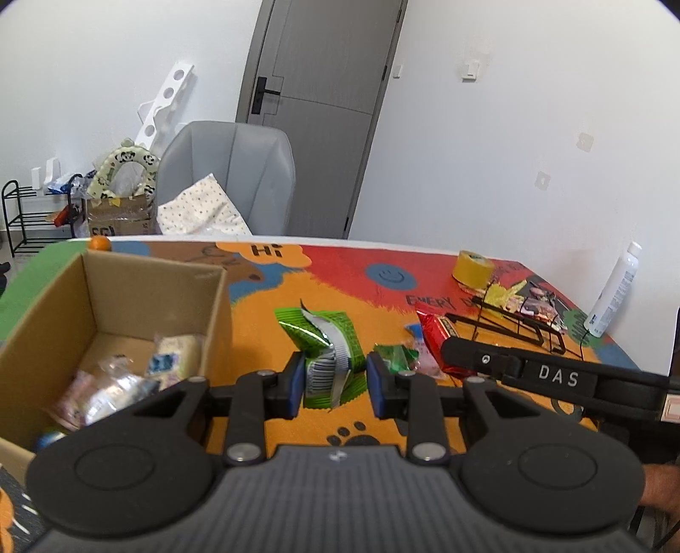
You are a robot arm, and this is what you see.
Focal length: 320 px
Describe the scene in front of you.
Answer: My black gripper is in front of a table with a colorful, mostly orange and red covering, and a green packet is between its fingers. An open cardboard box holding several packages is on the left, with more packets, a roll of yellow tape and a black wire rack toward the right. Behind the table are a grey chair, a closed grey door and pale walls.
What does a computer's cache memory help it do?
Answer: Access frequently used data faster
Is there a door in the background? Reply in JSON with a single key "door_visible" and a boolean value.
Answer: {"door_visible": true}
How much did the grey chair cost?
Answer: I can't tell the chair's price from what I see.
Figure out whether the green snack at (324, 352) or the point at (169, 127) is nearer the camera.
Answer: green snack at (324, 352)
